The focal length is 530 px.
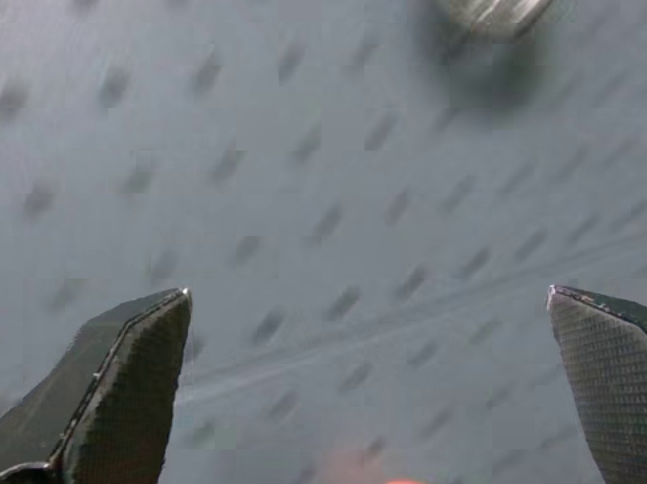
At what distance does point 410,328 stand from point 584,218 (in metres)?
0.095

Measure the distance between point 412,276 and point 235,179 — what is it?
2.98 inches

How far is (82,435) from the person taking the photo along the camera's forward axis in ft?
0.196

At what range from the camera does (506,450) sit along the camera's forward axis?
21.6 centimetres

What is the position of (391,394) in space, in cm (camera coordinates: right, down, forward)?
(2.6, 5.8, 19.7)

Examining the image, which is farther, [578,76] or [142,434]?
[578,76]

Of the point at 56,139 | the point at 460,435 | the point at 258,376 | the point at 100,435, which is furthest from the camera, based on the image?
the point at 460,435

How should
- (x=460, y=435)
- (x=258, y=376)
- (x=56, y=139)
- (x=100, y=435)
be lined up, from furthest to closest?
1. (x=460, y=435)
2. (x=258, y=376)
3. (x=56, y=139)
4. (x=100, y=435)

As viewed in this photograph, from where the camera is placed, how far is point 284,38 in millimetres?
167

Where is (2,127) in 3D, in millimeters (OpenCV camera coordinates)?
(-87, -31, 140)

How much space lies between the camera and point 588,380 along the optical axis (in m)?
0.091

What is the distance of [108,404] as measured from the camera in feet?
0.214

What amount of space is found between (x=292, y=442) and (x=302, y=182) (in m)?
0.092

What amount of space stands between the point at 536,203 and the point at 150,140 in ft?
0.497

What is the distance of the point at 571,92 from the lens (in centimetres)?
21.7

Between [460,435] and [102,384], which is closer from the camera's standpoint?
[102,384]

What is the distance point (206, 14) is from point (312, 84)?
1.53 inches

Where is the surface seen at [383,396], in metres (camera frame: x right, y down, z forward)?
(0.023, 0.059, 0.196)

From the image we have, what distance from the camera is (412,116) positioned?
188 mm

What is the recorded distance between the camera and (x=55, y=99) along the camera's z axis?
0.474ft

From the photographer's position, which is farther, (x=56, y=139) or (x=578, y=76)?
(x=578, y=76)

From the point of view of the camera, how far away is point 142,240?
156 mm

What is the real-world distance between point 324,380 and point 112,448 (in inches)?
4.98
